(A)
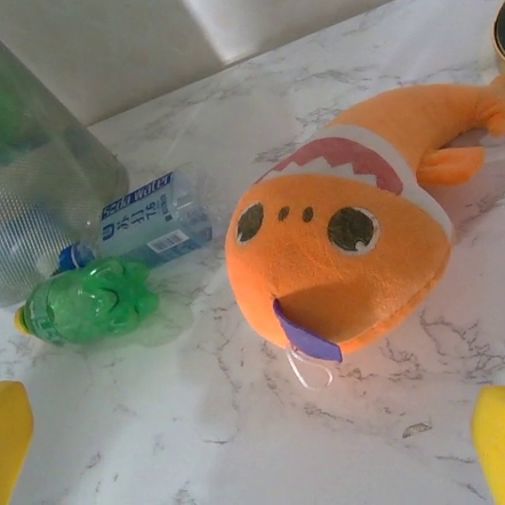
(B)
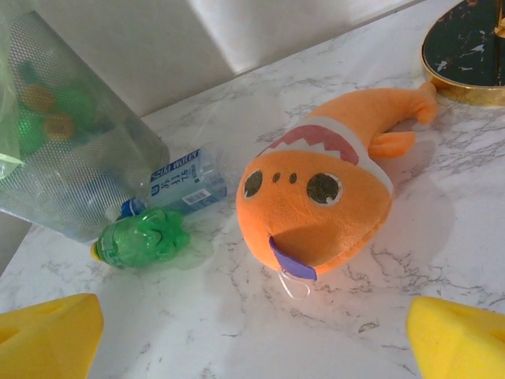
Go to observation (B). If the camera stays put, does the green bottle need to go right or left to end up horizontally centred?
right
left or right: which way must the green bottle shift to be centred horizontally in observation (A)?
right
